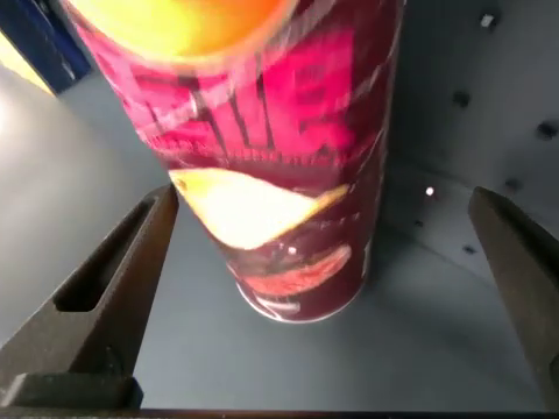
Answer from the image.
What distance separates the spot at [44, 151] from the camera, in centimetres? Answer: About 26.0 cm.
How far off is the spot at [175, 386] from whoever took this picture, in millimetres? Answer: About 168 mm.
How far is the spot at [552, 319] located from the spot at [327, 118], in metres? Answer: About 0.065 m.
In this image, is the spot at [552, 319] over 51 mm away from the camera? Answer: Yes.
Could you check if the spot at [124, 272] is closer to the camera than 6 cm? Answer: No.
